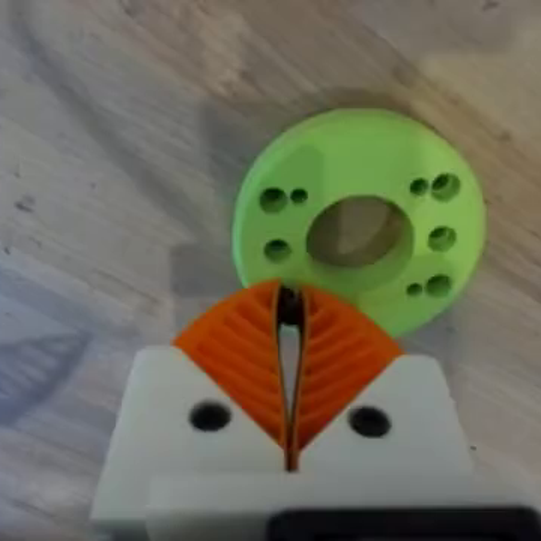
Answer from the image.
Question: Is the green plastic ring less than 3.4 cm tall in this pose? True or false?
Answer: True

